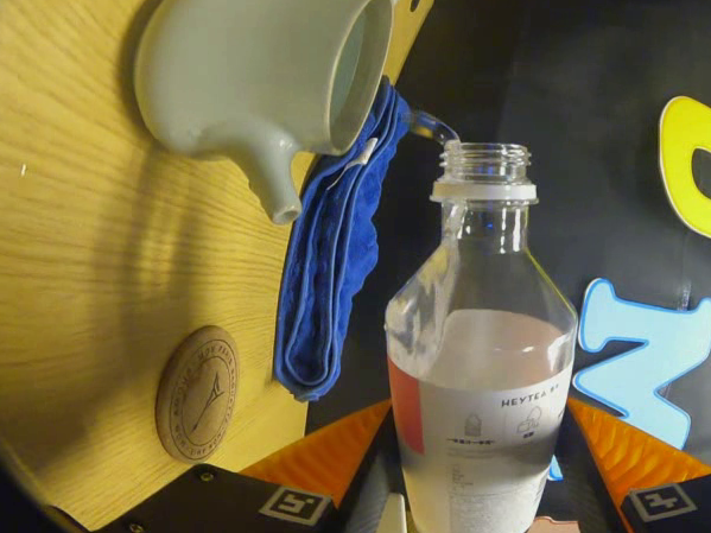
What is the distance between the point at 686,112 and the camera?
0.427m

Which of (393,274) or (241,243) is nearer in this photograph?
(241,243)

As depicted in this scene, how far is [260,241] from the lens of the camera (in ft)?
0.769

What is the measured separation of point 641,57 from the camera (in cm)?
41.4

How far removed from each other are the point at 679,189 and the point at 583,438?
0.607 metres

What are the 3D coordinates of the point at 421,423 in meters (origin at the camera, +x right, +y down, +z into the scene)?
(0.016, 0.051, 0.100)

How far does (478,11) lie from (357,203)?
428mm

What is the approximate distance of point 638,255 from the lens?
1.482 ft

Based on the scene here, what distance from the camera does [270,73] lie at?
0.076m

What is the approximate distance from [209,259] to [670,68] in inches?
29.78

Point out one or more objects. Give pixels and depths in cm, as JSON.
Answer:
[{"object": "teapot", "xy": [254, 61], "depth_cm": 7.5}, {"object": "bottle", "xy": [480, 369], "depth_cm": 8.7}]

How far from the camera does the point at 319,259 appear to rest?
0.286 metres

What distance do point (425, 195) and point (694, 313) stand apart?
497 mm

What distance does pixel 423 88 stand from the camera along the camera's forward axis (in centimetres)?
51.1

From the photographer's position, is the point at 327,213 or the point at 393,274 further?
the point at 393,274

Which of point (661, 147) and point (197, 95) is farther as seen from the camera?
point (661, 147)

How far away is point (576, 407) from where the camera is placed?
10.7 cm

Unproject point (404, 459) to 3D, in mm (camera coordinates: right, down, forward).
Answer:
(11, 77, 118)
